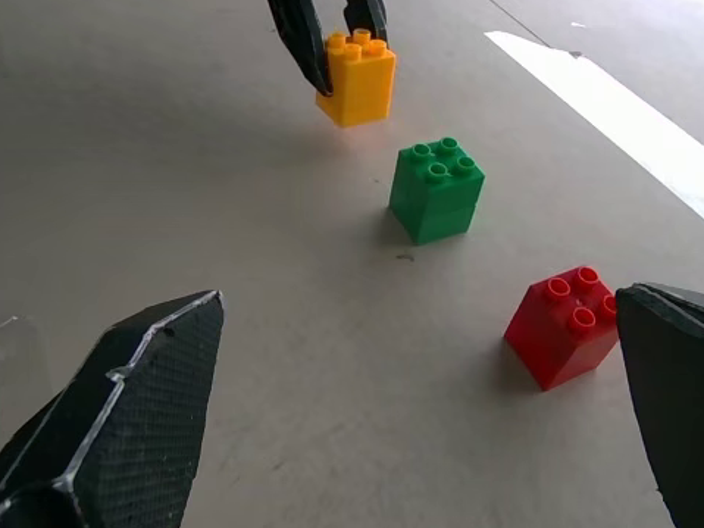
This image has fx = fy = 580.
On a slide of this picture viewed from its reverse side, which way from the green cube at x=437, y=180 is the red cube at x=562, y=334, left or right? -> left
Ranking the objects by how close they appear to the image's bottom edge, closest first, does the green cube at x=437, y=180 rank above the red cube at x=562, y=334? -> no
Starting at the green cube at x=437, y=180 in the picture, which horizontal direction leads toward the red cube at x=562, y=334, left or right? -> right
